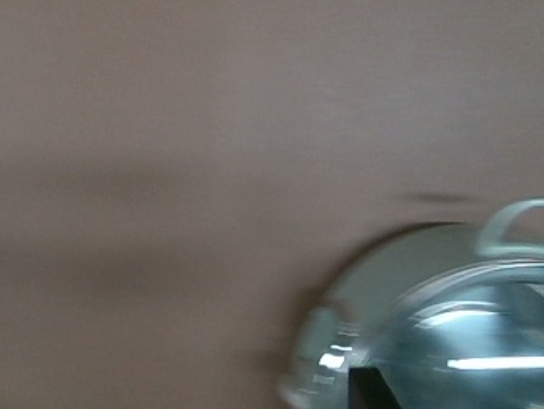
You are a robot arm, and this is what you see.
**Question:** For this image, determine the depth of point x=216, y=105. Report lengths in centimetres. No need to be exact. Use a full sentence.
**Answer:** Point x=216, y=105 lies at roughly 50 centimetres from the camera.

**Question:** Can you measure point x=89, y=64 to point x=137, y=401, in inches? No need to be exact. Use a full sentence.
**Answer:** The distance from point x=89, y=64 to point x=137, y=401 is 11 inches.

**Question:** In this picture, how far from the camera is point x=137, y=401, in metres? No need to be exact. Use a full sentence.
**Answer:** Measured from the camera, point x=137, y=401 is 0.52 metres away.

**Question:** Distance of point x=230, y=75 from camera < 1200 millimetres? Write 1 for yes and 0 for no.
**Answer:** 1

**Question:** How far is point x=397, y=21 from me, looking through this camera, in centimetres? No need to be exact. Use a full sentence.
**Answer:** Point x=397, y=21 lies at roughly 50 centimetres from the camera.

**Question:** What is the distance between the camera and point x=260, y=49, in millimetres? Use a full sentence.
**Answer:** Point x=260, y=49 has a depth from the camera of 494 millimetres.

